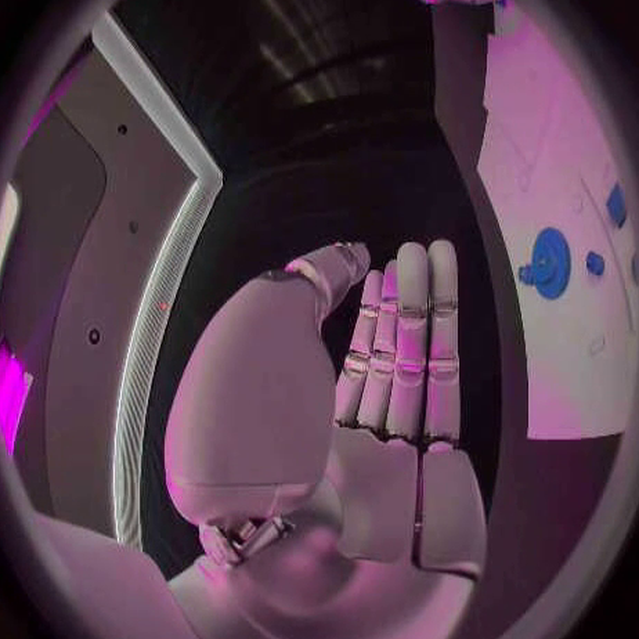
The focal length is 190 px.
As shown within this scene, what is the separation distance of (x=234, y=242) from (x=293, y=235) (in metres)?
0.377

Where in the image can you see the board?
(563, 345)

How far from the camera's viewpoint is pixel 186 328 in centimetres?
92.2

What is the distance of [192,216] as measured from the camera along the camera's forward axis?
107.7cm

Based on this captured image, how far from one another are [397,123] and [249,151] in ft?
3.094

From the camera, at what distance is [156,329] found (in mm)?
967

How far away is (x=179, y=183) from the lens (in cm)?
95.9

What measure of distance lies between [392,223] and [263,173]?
840 millimetres

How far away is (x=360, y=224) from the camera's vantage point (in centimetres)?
68.9

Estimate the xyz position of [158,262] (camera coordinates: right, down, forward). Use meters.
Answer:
(-1.068, -0.304, 0.966)

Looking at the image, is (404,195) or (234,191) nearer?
(404,195)

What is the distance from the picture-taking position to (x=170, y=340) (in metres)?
0.957

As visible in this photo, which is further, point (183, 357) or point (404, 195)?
point (183, 357)

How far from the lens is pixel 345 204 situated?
74.0cm

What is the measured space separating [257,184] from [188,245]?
585 millimetres

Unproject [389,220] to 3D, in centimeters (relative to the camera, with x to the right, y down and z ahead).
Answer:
(26.3, -29.8, 64.9)

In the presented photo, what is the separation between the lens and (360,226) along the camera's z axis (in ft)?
2.258

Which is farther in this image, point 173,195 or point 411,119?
point 173,195
